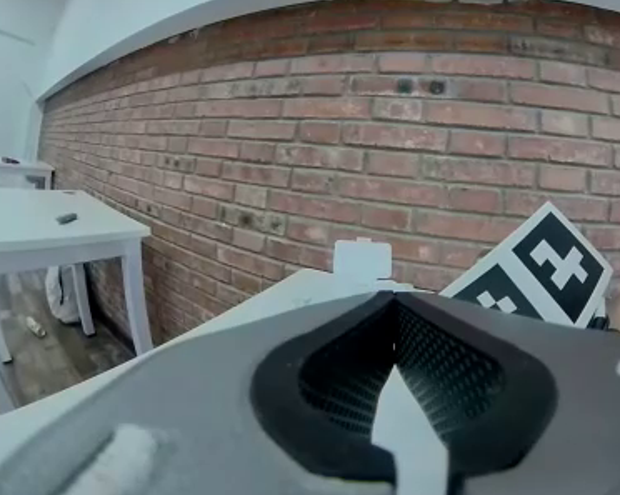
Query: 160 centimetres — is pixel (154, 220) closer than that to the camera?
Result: yes
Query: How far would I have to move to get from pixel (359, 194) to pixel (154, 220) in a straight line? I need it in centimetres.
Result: ~80.0 centimetres
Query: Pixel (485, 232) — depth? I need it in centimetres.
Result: ~41.5 centimetres
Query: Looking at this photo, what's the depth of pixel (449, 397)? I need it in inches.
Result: ~3.1 inches
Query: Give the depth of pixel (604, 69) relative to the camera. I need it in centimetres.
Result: ~19.1 centimetres
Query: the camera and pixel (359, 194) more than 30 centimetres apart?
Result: yes
